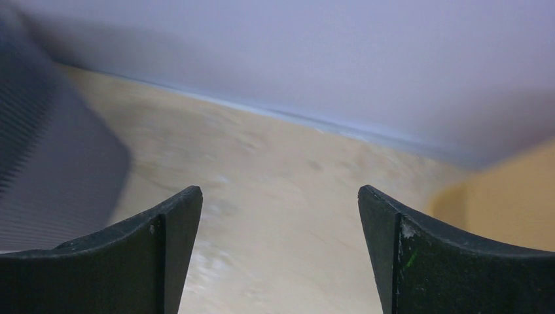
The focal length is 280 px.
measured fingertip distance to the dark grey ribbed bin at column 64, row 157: 312 mm
